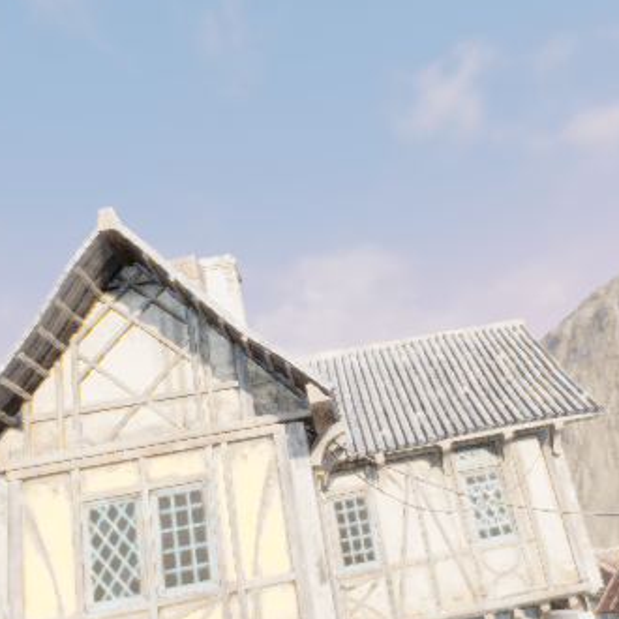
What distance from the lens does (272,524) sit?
738 cm

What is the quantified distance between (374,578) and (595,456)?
59931 millimetres

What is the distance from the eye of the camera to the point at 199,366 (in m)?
8.40

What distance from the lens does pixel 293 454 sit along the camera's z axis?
306 inches

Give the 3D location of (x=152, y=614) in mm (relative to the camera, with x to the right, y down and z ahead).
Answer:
(-1882, 3695, 6962)

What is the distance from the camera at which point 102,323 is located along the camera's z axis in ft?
28.9

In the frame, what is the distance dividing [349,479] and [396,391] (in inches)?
92.0

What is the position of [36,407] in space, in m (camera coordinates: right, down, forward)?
(-3.61, 1.39, 8.30)

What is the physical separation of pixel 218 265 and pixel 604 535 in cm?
4984

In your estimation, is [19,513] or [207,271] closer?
[19,513]

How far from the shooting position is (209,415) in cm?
807

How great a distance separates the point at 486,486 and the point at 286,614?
16.2 ft

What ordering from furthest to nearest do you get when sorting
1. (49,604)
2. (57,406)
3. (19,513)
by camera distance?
1. (57,406)
2. (19,513)
3. (49,604)

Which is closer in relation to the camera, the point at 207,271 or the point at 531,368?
the point at 531,368

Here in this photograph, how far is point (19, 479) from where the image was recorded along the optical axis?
7.85m

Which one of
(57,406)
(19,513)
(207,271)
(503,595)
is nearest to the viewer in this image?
(19,513)

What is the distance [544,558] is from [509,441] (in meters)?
2.12

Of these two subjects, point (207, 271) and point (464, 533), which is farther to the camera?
point (207, 271)

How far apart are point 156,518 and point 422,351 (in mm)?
7615

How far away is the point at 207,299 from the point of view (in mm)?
7942

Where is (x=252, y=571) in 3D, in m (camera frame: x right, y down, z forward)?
(-0.71, 3.26, 7.11)

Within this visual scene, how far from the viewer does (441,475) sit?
10479mm

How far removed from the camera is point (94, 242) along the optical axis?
8.41 metres
